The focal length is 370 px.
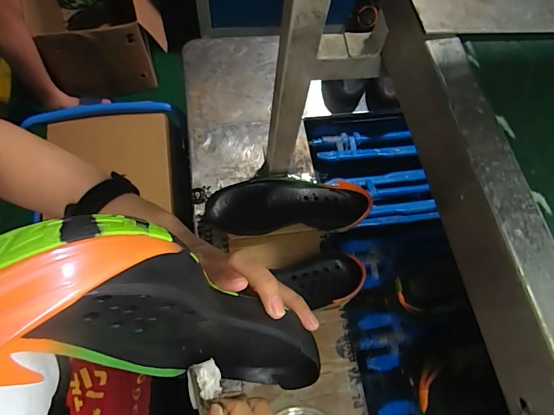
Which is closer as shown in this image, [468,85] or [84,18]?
[468,85]

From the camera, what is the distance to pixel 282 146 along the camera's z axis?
610 millimetres

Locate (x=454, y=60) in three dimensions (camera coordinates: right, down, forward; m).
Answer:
(0.170, -0.141, 0.347)

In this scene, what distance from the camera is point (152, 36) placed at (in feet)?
4.70

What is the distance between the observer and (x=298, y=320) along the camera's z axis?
0.901ft

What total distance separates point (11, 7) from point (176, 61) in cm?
66.0

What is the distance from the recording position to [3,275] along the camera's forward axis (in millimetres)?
114

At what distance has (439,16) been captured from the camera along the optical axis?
35.9 centimetres

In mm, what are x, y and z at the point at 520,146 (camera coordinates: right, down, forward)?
(211, -53, 311)

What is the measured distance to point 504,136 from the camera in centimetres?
31.5

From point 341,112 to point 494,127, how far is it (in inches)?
19.19

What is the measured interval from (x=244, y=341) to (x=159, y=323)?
0.326ft

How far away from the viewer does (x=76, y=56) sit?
1538mm

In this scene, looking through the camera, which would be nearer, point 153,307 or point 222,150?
point 153,307

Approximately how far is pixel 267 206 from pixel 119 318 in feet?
1.56

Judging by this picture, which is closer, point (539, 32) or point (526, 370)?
point (526, 370)

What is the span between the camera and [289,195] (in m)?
0.67

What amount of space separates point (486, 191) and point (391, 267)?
0.40 meters

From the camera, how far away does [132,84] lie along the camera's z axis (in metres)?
1.65

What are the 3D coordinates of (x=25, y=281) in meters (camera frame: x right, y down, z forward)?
(-0.077, 0.023, 0.115)

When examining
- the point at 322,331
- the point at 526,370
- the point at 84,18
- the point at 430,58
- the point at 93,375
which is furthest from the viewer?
the point at 84,18

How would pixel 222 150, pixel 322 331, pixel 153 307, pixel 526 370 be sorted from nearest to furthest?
pixel 153 307, pixel 526 370, pixel 322 331, pixel 222 150

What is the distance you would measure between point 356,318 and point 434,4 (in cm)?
49.3
